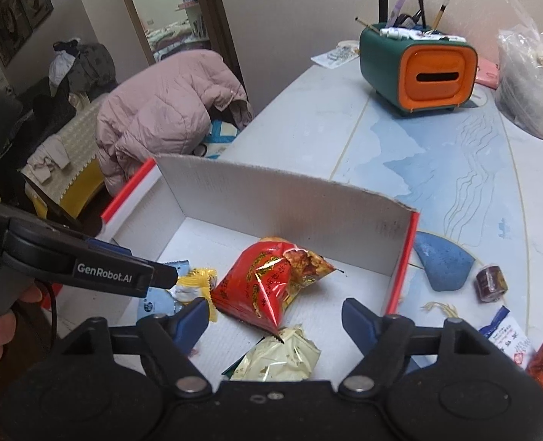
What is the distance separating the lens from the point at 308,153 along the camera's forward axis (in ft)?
1.361

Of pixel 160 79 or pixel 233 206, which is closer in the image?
pixel 233 206

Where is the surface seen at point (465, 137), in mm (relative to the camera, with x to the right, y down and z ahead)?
(330, -147, 388)

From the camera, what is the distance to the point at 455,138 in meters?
0.389

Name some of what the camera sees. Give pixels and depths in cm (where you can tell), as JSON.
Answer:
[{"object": "clear plastic bag", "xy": [534, 83]}, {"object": "yellow packet", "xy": [195, 282], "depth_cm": 26.1}, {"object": "white-blue packet", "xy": [506, 331], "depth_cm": 18.9}, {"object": "red snack bag", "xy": [268, 282], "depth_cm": 22.1}, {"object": "dark candy", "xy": [491, 282], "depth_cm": 21.7}, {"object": "cream packet", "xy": [278, 357], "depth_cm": 19.6}]

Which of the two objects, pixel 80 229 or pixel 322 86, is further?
pixel 80 229

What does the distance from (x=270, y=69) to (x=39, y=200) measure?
1.461 meters

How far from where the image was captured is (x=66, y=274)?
4.26 inches

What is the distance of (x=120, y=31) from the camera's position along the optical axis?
4.462 ft

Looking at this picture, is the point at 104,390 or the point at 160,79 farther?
the point at 160,79

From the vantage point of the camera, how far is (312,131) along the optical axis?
45.0cm

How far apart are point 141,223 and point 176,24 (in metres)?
4.096

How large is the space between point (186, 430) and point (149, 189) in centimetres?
29.6

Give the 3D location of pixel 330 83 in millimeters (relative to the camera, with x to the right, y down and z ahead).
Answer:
(125, -300, 557)

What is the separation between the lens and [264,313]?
0.696 ft

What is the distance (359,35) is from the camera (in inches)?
30.50

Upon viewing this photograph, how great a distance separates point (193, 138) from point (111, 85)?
1192mm

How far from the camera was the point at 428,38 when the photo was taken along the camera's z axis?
33.2 centimetres
